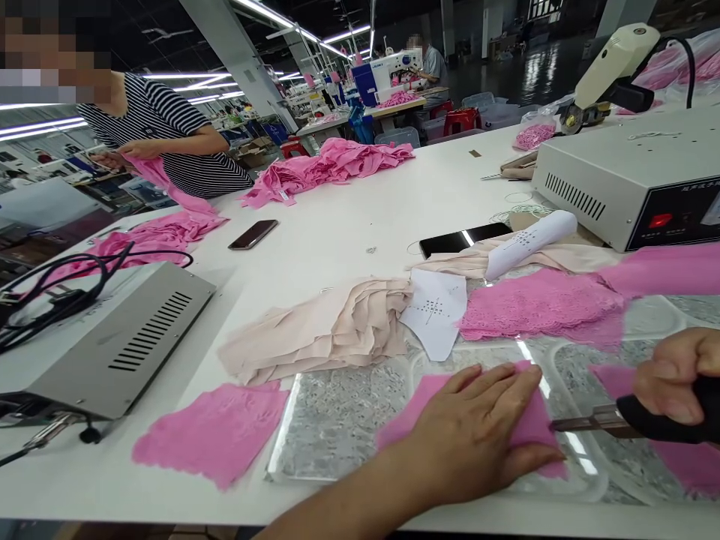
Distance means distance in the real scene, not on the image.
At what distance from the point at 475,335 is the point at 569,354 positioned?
0.10m

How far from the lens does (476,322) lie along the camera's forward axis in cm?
27.4

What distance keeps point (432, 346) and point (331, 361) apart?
123 millimetres

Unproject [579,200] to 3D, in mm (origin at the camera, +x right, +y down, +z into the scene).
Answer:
(377, -157, 355)

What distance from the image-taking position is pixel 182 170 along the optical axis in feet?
4.04

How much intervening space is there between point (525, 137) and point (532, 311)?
30.10 inches

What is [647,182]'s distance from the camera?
0.24m

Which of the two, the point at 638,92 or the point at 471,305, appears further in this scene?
the point at 638,92

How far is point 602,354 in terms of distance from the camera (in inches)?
8.48

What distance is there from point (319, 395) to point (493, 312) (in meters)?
0.25

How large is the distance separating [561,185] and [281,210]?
2.602 ft

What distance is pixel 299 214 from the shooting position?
77.5 centimetres

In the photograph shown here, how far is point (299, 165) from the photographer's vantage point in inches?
35.22

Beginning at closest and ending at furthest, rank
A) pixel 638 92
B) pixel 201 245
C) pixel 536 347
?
pixel 536 347, pixel 638 92, pixel 201 245

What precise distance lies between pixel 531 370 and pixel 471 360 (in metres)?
0.07

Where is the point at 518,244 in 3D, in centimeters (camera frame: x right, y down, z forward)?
(23.0, -4.8, 31.1)

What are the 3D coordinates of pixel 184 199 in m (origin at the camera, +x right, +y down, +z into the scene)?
(-0.663, -0.363, 1.020)

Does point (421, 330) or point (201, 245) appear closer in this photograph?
point (421, 330)

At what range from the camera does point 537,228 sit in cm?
30.7

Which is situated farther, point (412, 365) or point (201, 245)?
point (201, 245)

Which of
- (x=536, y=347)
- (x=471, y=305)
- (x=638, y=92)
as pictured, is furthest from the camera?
(x=638, y=92)

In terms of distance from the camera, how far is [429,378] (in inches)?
10.06

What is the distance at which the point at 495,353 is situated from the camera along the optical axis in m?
0.25
